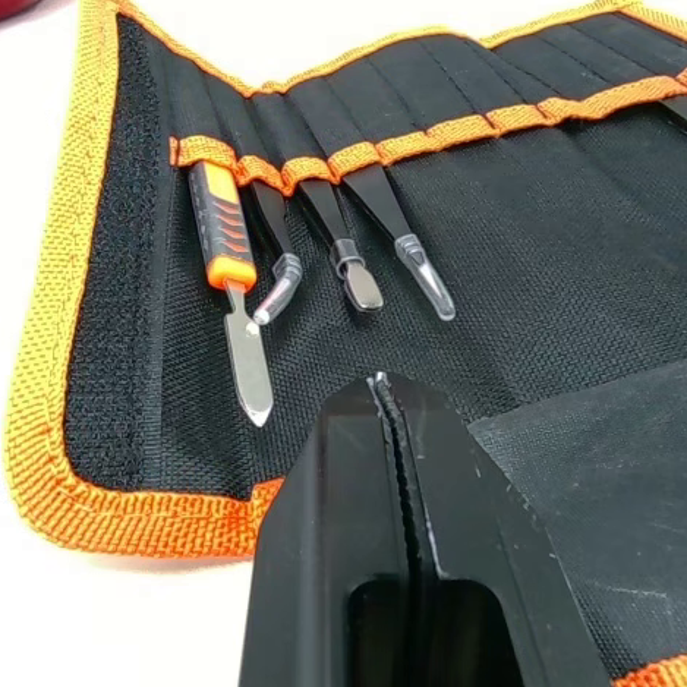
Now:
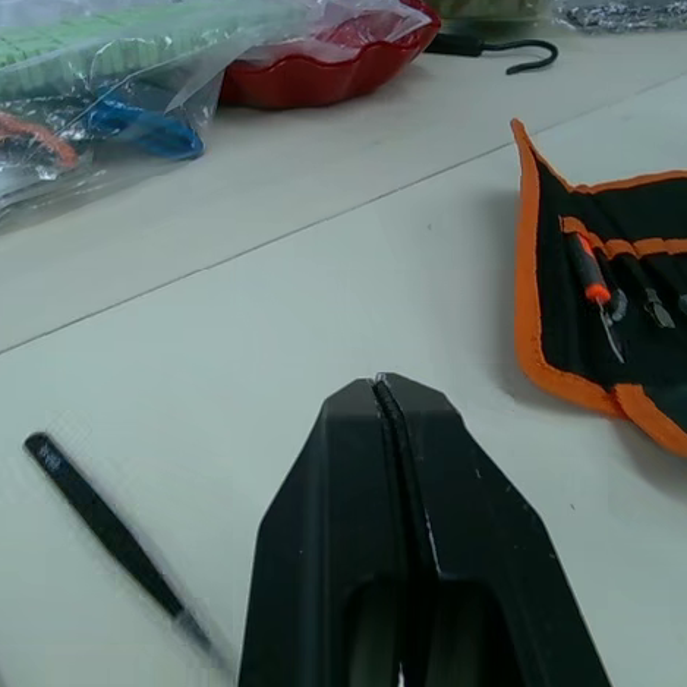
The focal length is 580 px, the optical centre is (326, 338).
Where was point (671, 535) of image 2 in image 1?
out of view
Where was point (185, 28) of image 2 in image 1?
out of view
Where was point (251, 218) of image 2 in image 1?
out of view
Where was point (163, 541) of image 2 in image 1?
out of view
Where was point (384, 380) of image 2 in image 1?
on the gripper
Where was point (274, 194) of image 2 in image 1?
out of view
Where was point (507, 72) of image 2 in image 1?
out of view
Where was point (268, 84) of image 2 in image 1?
out of view
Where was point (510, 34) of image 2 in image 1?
out of view
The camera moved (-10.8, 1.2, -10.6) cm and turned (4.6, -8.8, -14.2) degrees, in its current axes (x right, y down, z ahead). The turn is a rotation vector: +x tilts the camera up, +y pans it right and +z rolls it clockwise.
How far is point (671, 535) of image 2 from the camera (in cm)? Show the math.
Same point in image 1: out of view, so can't triangulate
Depth by eye ≈ 16.2 cm
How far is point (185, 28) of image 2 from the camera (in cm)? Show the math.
Same point in image 1: out of view, so can't triangulate
Depth by eye ≈ 36.7 cm
